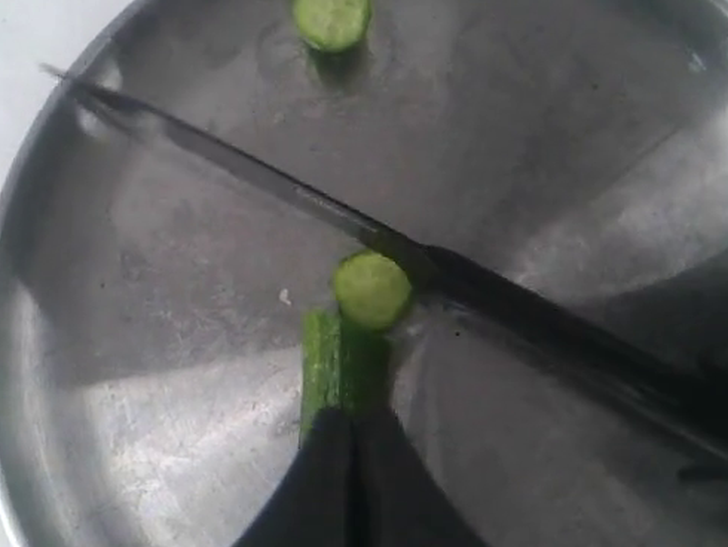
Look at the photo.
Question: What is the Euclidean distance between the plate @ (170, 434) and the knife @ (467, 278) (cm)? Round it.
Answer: 10 centimeters

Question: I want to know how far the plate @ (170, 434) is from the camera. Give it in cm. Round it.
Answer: 21 centimeters

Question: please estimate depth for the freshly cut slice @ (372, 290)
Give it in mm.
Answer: 204 millimeters

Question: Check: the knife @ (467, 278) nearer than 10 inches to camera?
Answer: Yep

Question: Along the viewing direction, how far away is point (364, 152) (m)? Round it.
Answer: 0.23 meters

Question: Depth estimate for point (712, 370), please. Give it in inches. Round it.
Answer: 8 inches

